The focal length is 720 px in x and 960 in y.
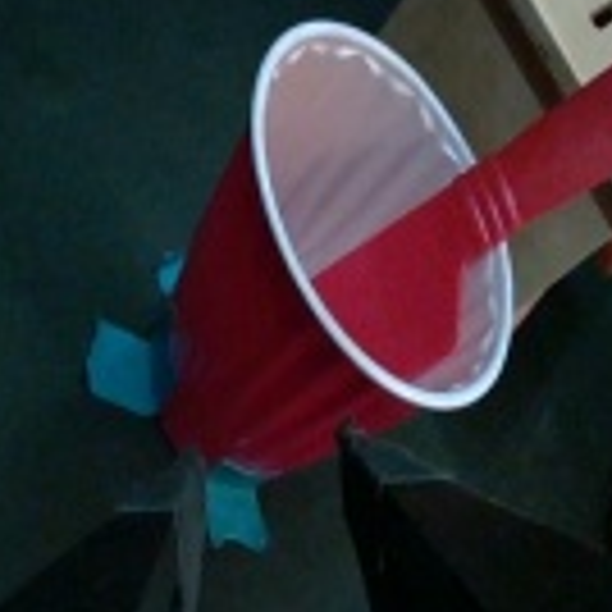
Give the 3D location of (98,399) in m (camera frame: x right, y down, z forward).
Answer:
(-0.080, 0.027, 0.269)

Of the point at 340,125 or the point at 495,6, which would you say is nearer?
the point at 340,125

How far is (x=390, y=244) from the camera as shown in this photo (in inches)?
9.99

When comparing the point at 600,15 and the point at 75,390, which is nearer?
the point at 75,390

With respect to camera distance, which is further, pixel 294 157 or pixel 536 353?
pixel 536 353

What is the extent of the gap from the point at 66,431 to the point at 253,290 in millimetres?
98

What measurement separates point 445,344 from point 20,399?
150 millimetres

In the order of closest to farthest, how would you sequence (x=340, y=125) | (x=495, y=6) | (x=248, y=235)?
(x=248, y=235) < (x=340, y=125) < (x=495, y=6)

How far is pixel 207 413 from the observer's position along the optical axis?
0.809 ft

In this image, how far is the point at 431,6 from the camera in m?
0.368

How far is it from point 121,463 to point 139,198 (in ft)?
0.308

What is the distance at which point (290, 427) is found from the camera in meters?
0.225

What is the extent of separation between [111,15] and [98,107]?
1.82 inches

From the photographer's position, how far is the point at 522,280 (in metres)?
0.379

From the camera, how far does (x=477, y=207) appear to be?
24.2 centimetres

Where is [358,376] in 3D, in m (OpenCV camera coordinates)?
(0.014, 0.014, 0.194)

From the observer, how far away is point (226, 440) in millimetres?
250

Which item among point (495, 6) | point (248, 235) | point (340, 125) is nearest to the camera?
point (248, 235)

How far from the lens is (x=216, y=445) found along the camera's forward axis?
0.255 m

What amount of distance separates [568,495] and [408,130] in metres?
0.225

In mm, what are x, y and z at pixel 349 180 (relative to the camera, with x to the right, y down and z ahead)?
(16, -35, 275)

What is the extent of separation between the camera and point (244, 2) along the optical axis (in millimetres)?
406

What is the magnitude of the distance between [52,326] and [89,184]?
0.182ft
